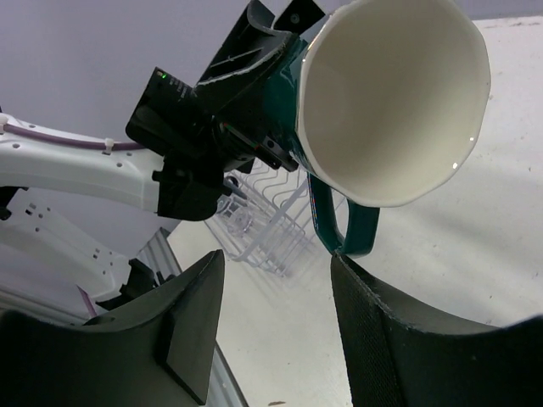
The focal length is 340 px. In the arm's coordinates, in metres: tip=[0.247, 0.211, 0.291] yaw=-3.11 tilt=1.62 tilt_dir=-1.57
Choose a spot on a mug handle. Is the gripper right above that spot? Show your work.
Mug handle: at (357, 242)
Going straight down, the gripper lands at: (447, 388)
Error right in the picture ≈ 0.027 m, after correcting for the viewing angle (in raw pixels, the point is left of the landing spot)
Error up in the picture ≈ 0.009 m
Picture right, in the arm's axes = (cos(yaw), sin(yaw)) = (cos(-3.11), sin(-3.11)) = (-1.000, -0.032)
Picture up, in the arm's axes = (-sin(yaw), cos(yaw)) = (0.032, -1.000)
Move = error right × picture right + error up × picture up = 0.027 × (-1.000, -0.032) + 0.009 × (0.032, -1.000) = (-0.027, -0.010) m
Goal = tip + move = (0.247, 0.211) + (-0.027, -0.010) = (0.220, 0.201) m
Length of the move = √((-0.027)² + (-0.010)²) = 0.029 m
Lined up (within 0.02 m)? 0.029 ≥ 0.02, so no
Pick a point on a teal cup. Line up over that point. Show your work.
Teal cup: at (376, 99)
Going straight down, the gripper lands at: (447, 388)
Error right in the picture ≈ 0.062 m, after correcting for the viewing angle (in raw pixels, the point is left of the landing spot)
Error up in the picture ≈ 0.059 m
Picture right, in the arm's axes = (cos(yaw), sin(yaw)) = (cos(-3.11), sin(-3.11)) = (-1.000, -0.032)
Picture up, in the arm's axes = (-sin(yaw), cos(yaw)) = (0.032, -1.000)
Move = error right × picture right + error up × picture up = 0.062 × (-1.000, -0.032) + 0.059 × (0.032, -1.000) = (-0.060, -0.061) m
Goal = tip + move = (0.247, 0.211) + (-0.060, -0.061) = (0.187, 0.150) m
Length of the move = √((-0.060)² + (-0.061)²) = 0.086 m
Lined up to begin with (within 0.02 m)? 0.086 ≥ 0.02, so no
